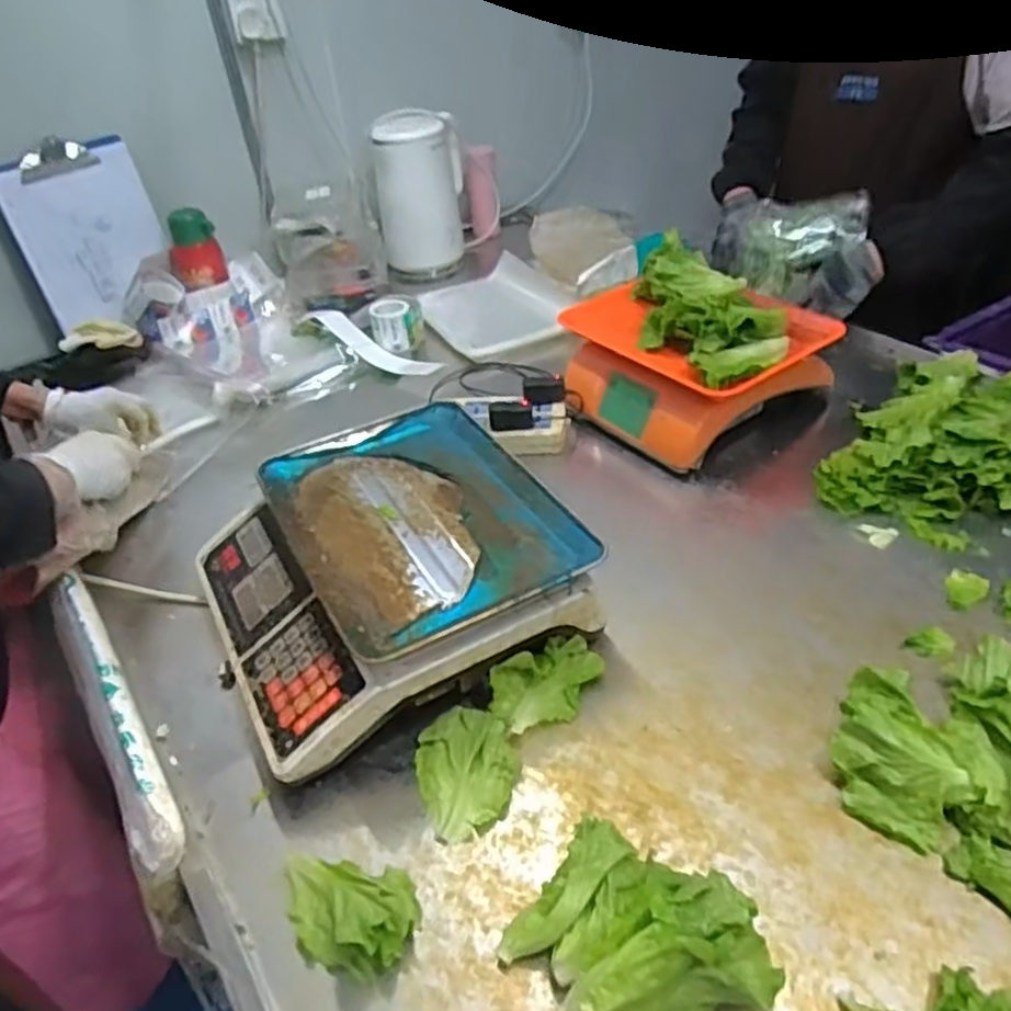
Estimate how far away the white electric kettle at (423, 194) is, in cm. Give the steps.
Endpoints: (410, 108), (430, 279)
Real size ≈ 31.1 cm
Apparent size = √((430 − 410)² + (279 − 108)²) = 172 px
Focal length ≈ 780 px
Distance from the camera = focal length × real size ÷ apparent size = 780 × 31.1 ÷ 172 = 141.0 cm
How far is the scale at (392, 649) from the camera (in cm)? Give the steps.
Endpoints: (249, 715), (598, 539)
Real size ≈ 38.5 cm
Apparent size = √((598 − 249)² + (715 − 539)²) = 391 px
Distance from the camera = focal length × real size ÷ apparent size = 780 × 38.5 ÷ 391 = 76.8 cm
